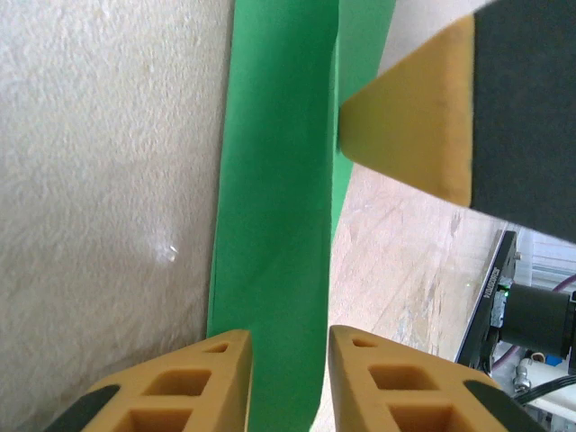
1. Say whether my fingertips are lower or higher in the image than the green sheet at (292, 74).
lower
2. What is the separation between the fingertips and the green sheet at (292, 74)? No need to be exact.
0.07 m
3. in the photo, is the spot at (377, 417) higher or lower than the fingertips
lower
